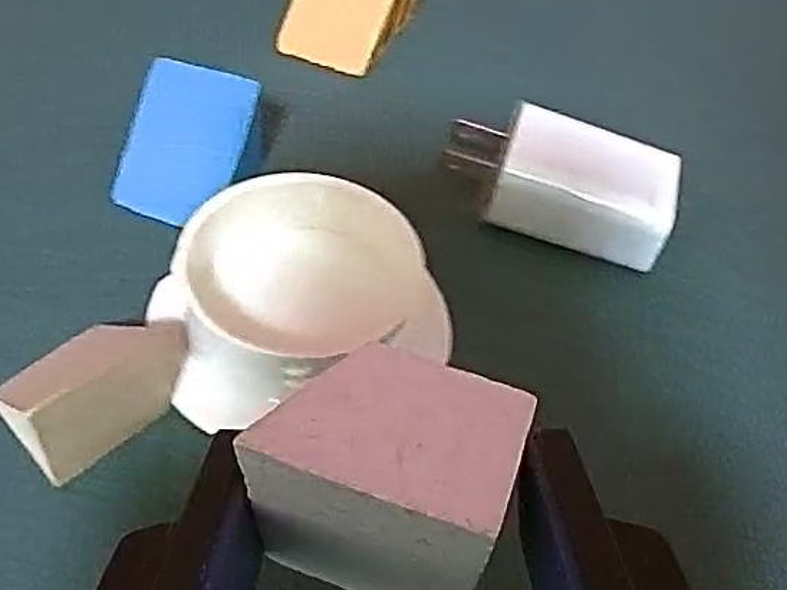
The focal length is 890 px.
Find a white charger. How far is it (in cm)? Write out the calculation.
Location: (566, 181)
Opposite edges: (542, 239), (579, 121)
Apparent span = sqrt((579 - 542)^2 + (239 - 121)^2) = 124 px
Real span: about 3.1 cm
Depth = focal length * real span / apparent span = 890 * 3.1 / 124 = 22.2 cm
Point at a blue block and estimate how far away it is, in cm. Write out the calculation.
Location: (191, 142)
Opposite edges: (170, 224), (217, 71)
Apparent span = sqrt((217 - 170)^2 + (224 - 71)^2) = 160 px
Real span: about 3.9 cm
Depth = focal length * real span / apparent span = 890 * 3.9 / 160 = 21.7 cm
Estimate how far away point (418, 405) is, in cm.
11.5
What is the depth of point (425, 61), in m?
0.269
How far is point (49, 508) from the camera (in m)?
0.156
